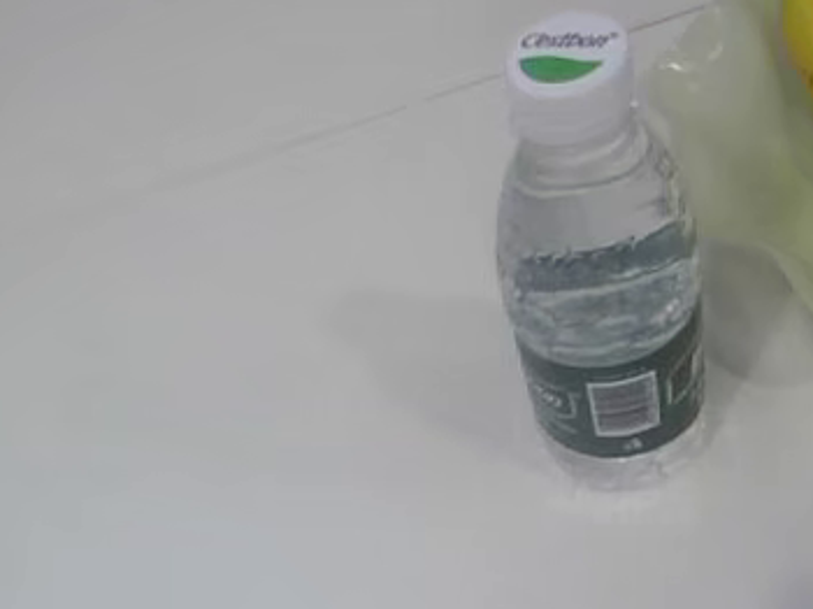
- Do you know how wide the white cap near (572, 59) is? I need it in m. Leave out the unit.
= 0.030
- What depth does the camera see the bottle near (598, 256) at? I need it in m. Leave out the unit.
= 0.320
